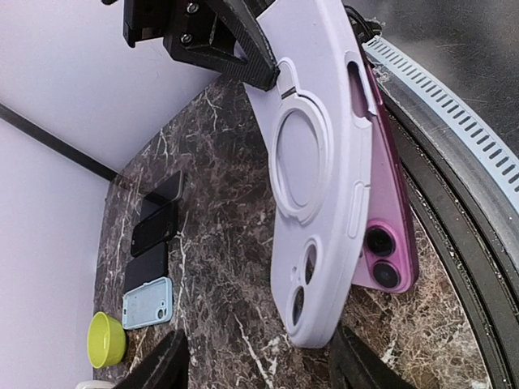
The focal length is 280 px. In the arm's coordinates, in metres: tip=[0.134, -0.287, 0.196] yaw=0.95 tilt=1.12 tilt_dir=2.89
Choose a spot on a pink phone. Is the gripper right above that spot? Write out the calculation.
Pink phone: at (391, 227)
Going straight down, the gripper lands at: (377, 340)
Gap right in the picture: about 0.051 m
Gap up in the picture: about 0.038 m
Picture right, in the arm's axes = (cos(yaw), sin(yaw)) = (cos(0.95), sin(0.95)) = (0.582, 0.813)
Picture up, in the arm's axes = (-sin(yaw), cos(yaw)) = (-0.813, 0.582)
Move = gap right * picture right + gap up * picture up = 0.051 * (0.582, 0.813) + 0.038 * (-0.813, 0.582) = (-0.001, 0.064) m
Goal = tip + move = (0.134, -0.287) + (-0.001, 0.064) = (0.133, -0.223) m
Length of the move = sqrt((-0.001)^2 + 0.064^2) = 0.064 m
Lined up (within 0.02 m)? 0.064 >= 0.02, so no
